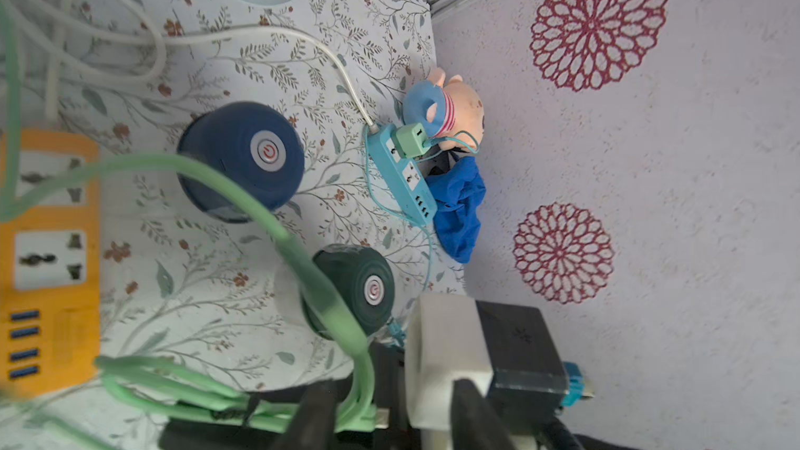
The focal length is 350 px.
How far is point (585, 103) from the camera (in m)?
0.621
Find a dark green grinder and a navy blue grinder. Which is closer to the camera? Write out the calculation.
Dark green grinder: at (352, 288), depth ≈ 31.4 cm
Navy blue grinder: at (240, 159), depth ≈ 24.9 cm
Depths: 24.9 < 31.4
Closer to the camera: navy blue grinder
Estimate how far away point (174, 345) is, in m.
0.297
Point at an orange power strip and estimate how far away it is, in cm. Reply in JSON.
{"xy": [49, 261], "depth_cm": 22.7}
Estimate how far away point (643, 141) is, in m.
0.567
